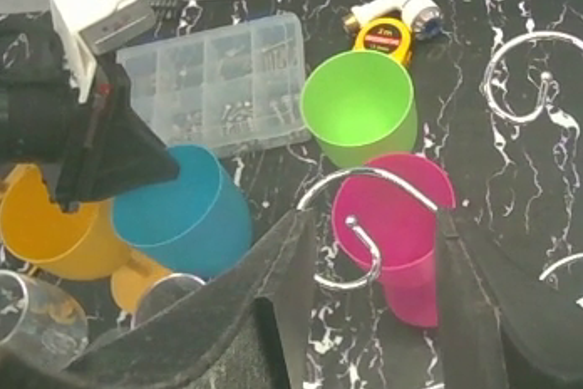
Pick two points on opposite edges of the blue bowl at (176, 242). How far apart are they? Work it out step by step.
Actual size ≈ 7.6 cm
Edges: (147, 255), (231, 180)
Size in pixels = √((231 − 147)² + (255 − 180)²) = 113 px
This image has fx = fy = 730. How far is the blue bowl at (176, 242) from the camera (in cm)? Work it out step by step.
Distance from the camera = focal length × actual size ÷ size in pixels = 730 × 7.6 ÷ 113 = 49.1 cm
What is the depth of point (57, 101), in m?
0.442
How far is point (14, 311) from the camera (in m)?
0.523
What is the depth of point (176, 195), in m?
0.551
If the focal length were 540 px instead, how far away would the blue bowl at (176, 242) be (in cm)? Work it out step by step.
Distance from the camera = focal length × actual size ÷ size in pixels = 540 × 7.6 ÷ 113 = 36.3 cm
